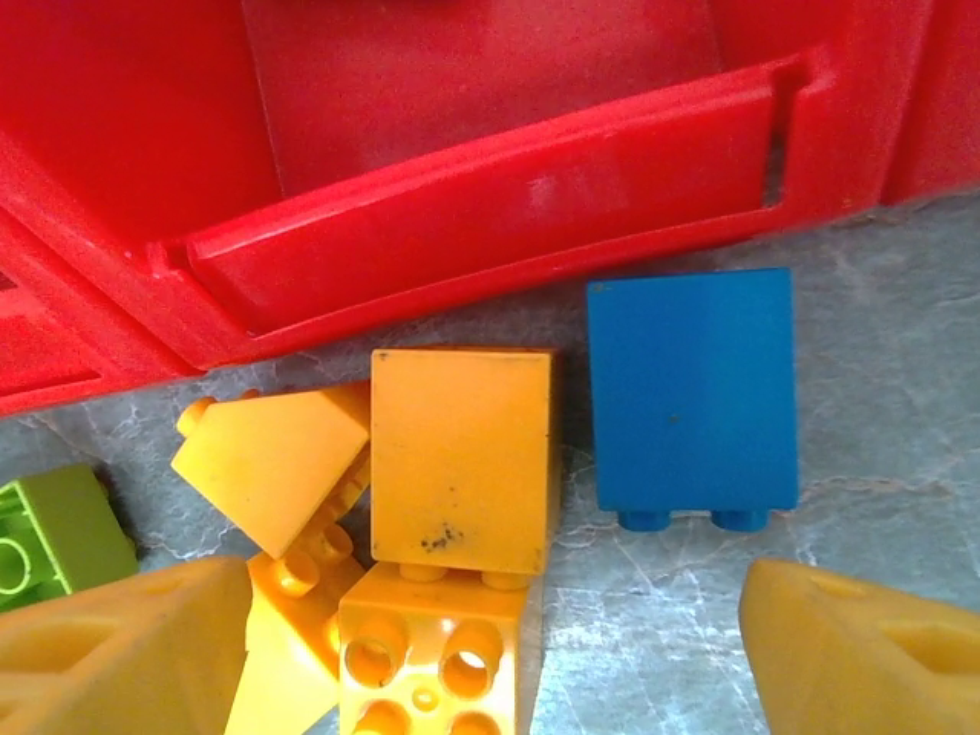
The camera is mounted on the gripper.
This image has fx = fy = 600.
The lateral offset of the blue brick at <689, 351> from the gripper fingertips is 0.030 m right.
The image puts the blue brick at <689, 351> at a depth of 0.095 m.
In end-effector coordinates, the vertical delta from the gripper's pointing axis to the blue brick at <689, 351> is 0.032 m up.
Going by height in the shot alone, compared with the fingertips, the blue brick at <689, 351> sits higher.
